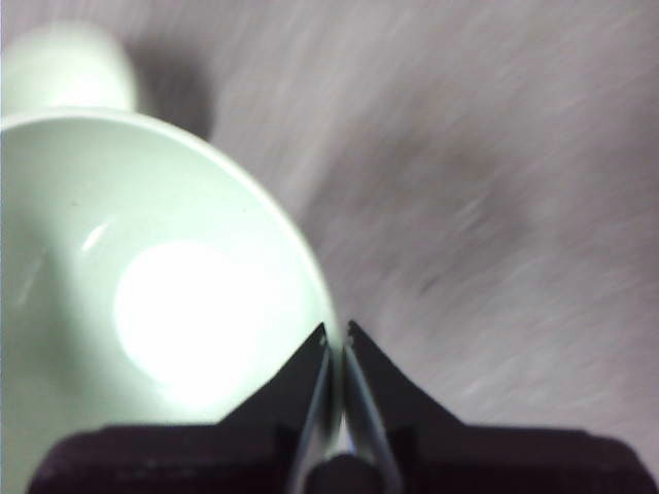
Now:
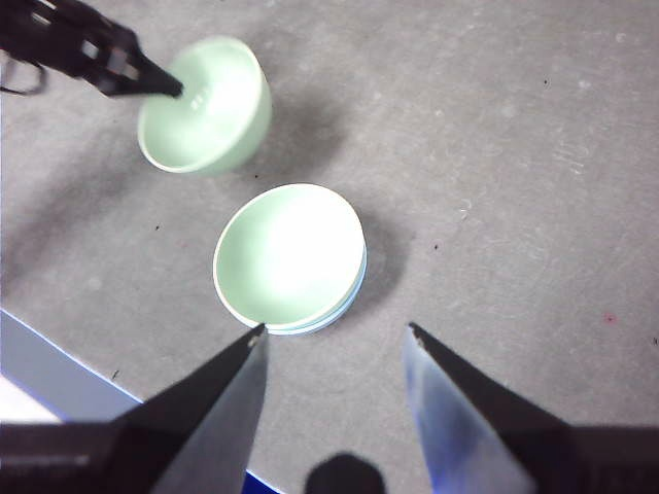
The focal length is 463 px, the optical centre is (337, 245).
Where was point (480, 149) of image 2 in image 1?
[491, 79]
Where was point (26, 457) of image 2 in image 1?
on the gripper
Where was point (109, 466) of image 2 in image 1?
on the gripper
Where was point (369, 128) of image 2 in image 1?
[296, 69]
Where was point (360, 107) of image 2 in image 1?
[277, 30]
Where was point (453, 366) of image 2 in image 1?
on the gripper
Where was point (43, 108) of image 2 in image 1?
out of view
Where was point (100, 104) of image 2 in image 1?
out of view
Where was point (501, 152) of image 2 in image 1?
[532, 79]
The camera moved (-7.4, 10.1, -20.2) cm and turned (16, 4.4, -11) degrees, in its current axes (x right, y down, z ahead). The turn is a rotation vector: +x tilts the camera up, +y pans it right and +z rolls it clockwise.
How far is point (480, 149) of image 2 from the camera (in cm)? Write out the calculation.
In image 1: (491, 79)
Lens distortion: small
Corrected for the turn = (491, 79) rotated by (-16, -4.4, 11) degrees = (461, 243)
Parallax in y = 243 - 149 = 94 px
Pixels from centre = 243 - 245 = -2 px
Depth = (focal length * move down - pixels from centre * move ahead) / parallax = (463 * 10.1 - (-2) * (-20.2)) / 94 = (4676.3 - 40.4) / 94 = 4635.9 / 94 = 49.3 cm
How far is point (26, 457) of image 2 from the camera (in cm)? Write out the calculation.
In image 1: it moves with the camera, so can't triangulate
Depth: about 5.2 cm
